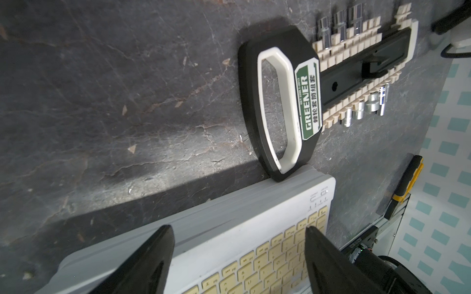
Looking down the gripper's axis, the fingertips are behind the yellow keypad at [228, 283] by 0.012 meters.
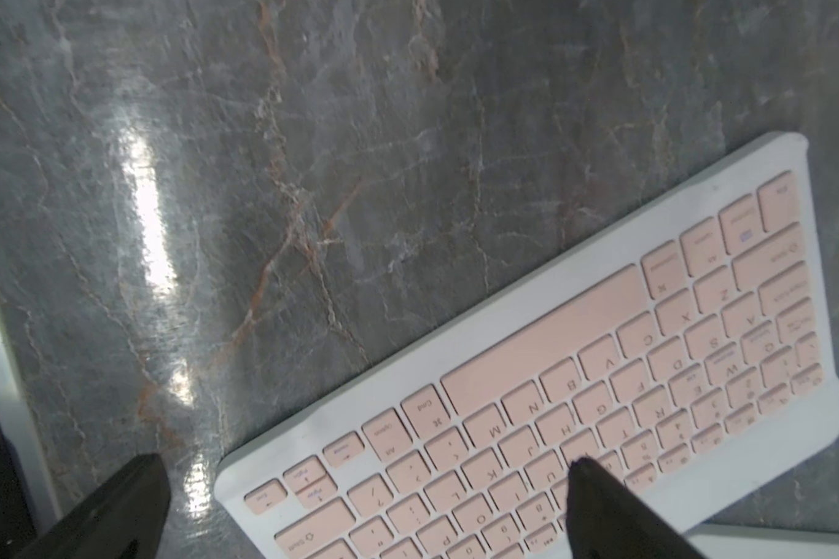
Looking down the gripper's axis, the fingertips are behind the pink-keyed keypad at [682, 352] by 0.066 meters.
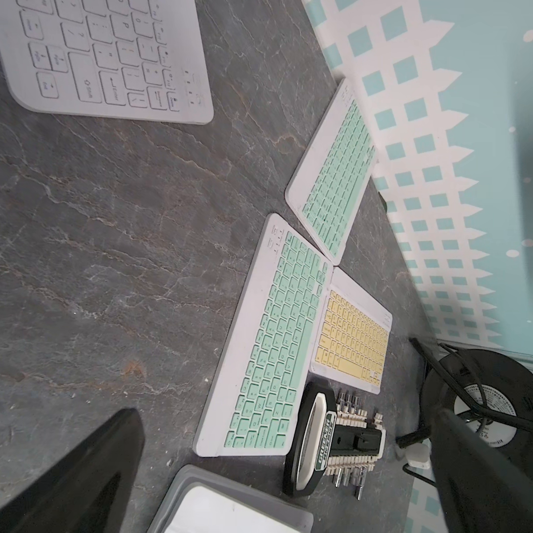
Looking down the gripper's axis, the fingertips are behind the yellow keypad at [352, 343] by 0.319 meters.
